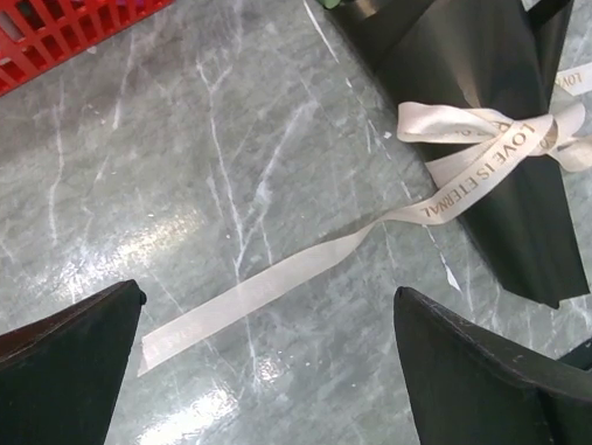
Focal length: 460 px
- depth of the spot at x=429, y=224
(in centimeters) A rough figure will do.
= 39
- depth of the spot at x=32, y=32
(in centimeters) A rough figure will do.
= 29
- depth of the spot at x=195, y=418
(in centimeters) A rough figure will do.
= 36
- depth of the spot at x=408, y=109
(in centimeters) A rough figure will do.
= 34
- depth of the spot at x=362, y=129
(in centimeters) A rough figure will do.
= 40
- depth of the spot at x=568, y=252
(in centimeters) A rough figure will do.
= 38
